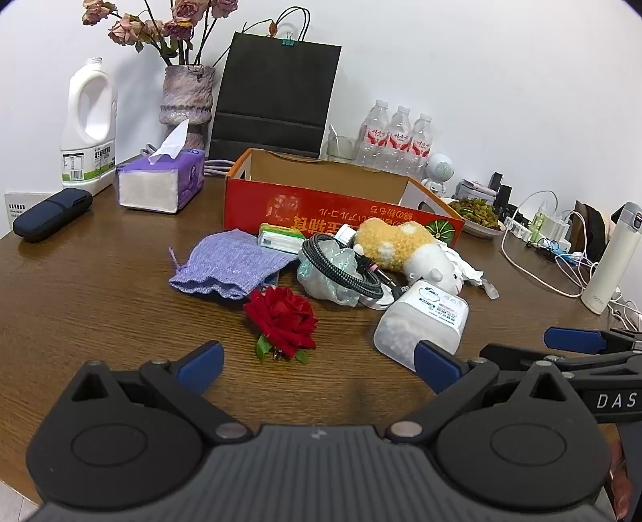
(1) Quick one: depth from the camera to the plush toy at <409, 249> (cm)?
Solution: 33.9cm
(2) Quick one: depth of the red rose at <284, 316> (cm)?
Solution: 21.6cm
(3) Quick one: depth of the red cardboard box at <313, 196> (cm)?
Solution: 35.8cm
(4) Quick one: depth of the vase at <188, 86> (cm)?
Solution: 54.3cm
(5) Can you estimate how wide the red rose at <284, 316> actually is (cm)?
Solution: 5.4cm
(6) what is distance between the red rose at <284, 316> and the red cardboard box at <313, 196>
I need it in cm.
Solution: 18.9cm
